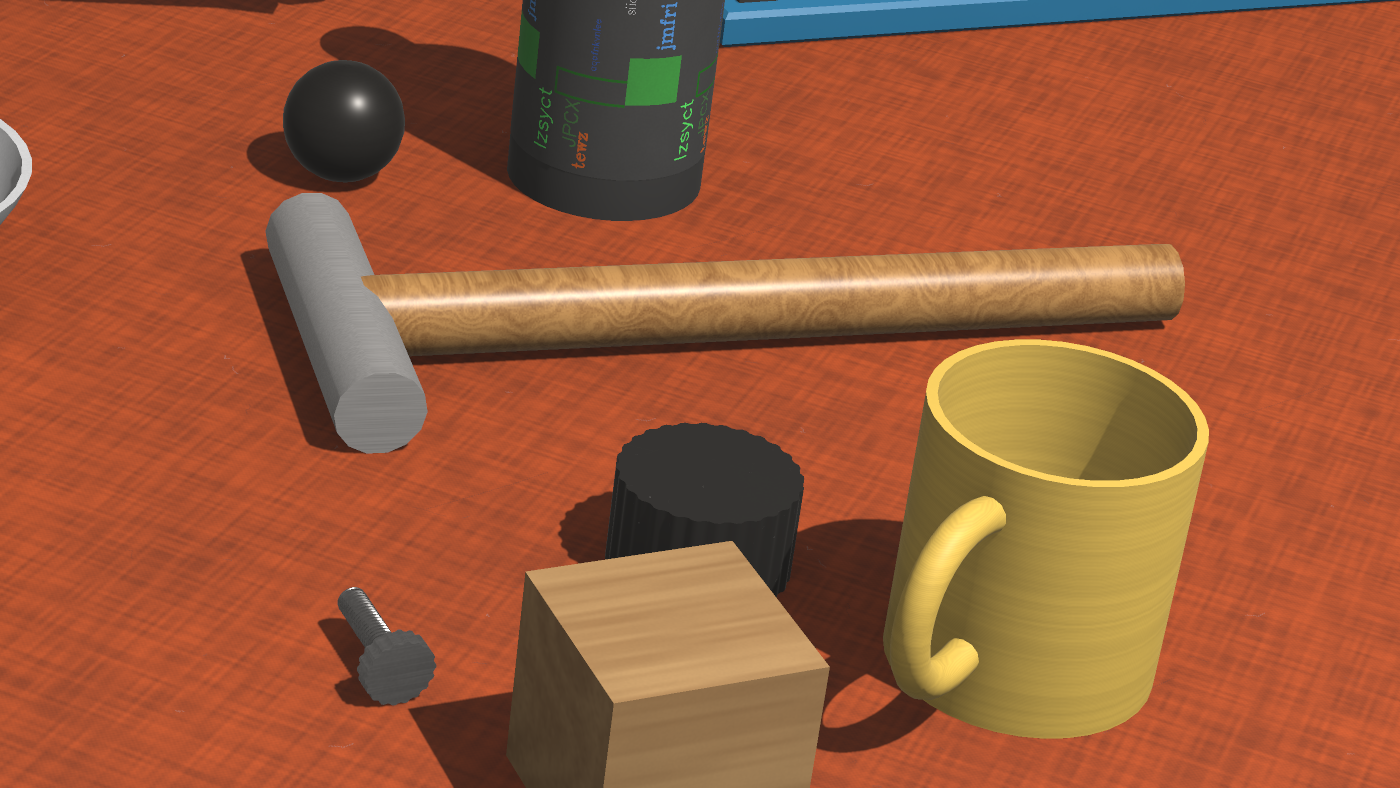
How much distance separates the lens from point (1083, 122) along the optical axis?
3.795ft

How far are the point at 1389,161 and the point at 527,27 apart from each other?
1.094 ft

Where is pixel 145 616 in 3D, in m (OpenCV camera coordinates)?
(-0.144, 0.058, 0.824)

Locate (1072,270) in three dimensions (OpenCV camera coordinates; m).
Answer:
(0.117, -0.039, 1.003)

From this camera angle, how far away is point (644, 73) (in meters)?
1.02

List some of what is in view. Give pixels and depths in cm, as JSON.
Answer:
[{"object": "bolt", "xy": [386, 652], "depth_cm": 79.3}, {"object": "hammer", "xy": [663, 305], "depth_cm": 96.1}]

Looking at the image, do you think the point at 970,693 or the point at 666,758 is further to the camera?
the point at 970,693

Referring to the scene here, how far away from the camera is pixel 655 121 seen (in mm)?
1031

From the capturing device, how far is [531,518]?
2.905 ft

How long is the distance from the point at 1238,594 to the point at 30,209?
0.40 metres

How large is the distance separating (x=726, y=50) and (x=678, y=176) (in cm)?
13.8

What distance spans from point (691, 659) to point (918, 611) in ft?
0.22

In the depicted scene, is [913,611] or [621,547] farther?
[621,547]

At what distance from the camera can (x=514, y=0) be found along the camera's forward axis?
1192 mm

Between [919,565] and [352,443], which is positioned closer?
[919,565]

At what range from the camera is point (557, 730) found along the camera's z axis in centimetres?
75.6

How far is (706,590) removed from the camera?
2.510ft

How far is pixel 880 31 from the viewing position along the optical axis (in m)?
1.20
